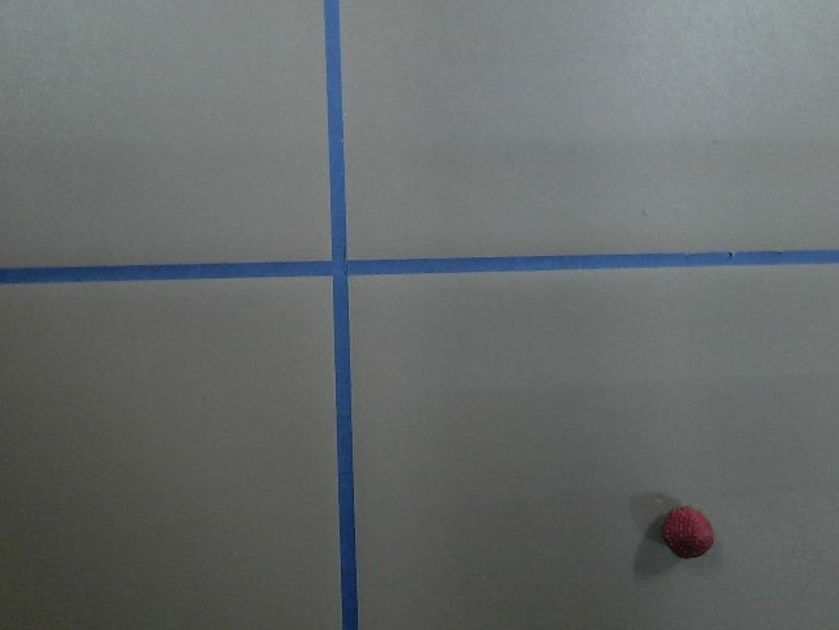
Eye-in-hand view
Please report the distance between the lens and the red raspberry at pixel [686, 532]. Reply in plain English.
It's roughly 38 cm from the lens.
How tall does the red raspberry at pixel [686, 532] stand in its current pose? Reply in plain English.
I'd say 3 cm.
